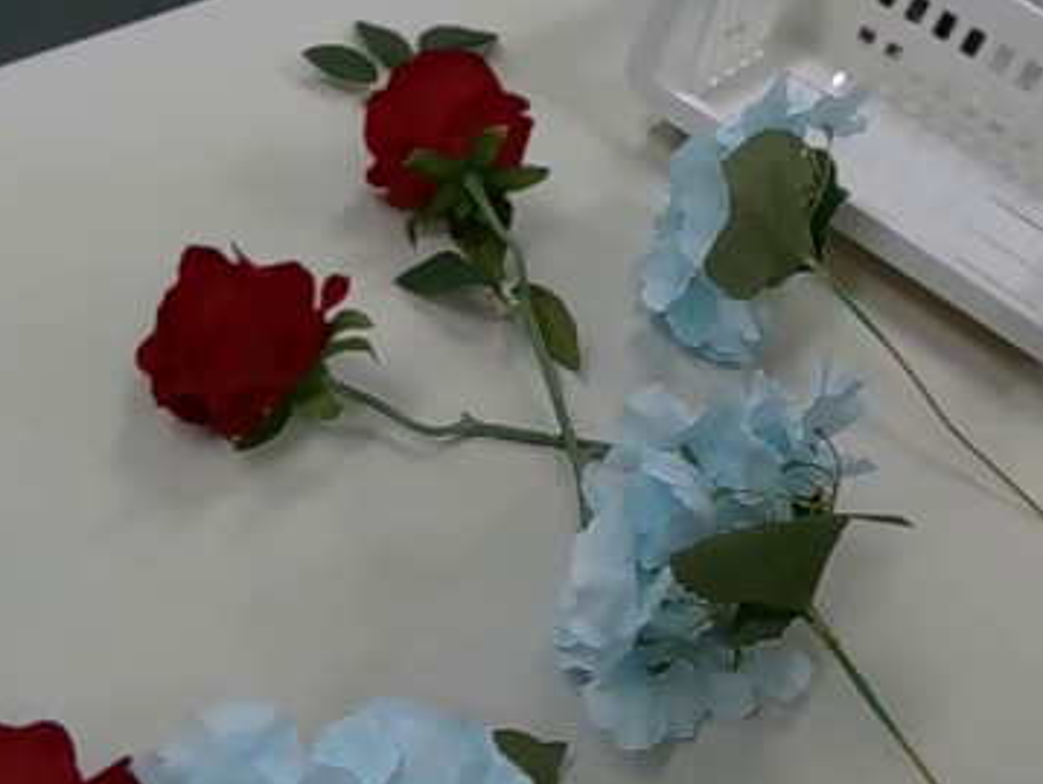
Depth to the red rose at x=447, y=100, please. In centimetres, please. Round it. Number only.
57
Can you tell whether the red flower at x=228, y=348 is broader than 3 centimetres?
yes
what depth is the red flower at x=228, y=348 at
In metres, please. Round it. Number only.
0.44
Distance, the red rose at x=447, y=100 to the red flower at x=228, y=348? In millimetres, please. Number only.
203
